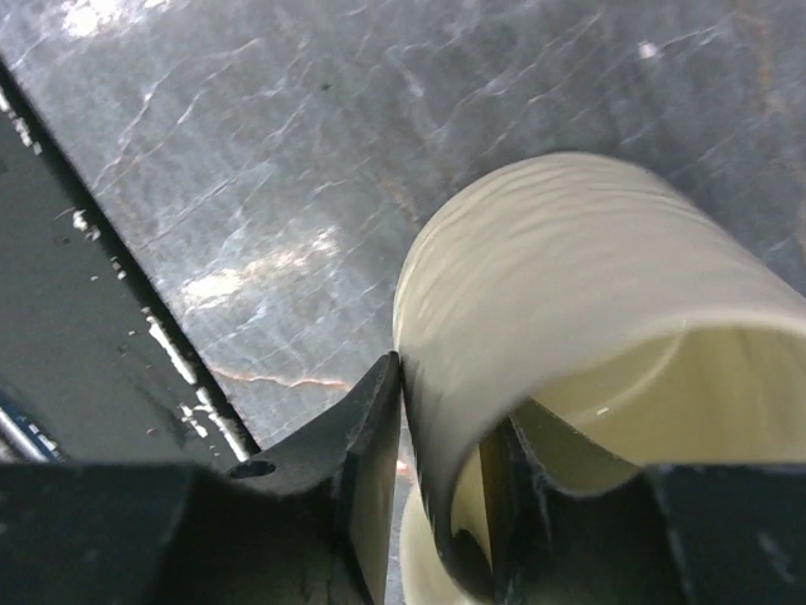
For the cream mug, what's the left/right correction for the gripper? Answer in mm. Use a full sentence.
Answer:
Seen from the wrist camera, the cream mug is offset from the fingertips by 27 millimeters right.
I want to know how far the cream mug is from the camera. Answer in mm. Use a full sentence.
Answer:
The cream mug sits 96 millimeters from the camera.
